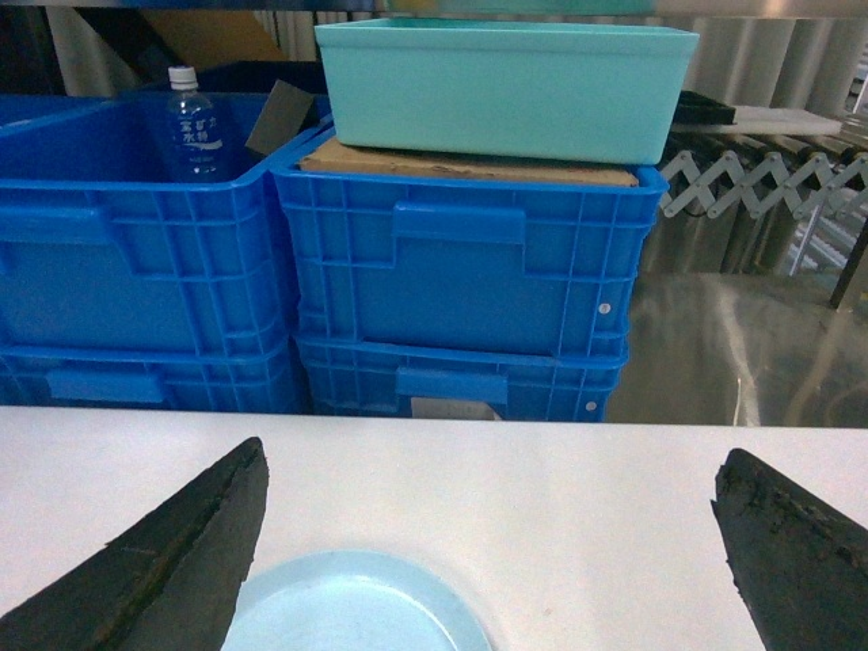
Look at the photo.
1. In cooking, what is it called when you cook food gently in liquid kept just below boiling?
Simmering
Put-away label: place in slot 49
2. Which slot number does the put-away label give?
The label says it should go in slot 49.
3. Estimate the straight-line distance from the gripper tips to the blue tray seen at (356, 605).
282 mm.
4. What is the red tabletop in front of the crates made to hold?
The tabletop is white, not red
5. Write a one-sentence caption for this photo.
Two dark gripper fingers reach over a white table with a pale round dish, with stacked plastic crates behind it.
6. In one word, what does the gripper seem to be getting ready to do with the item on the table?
Grasping
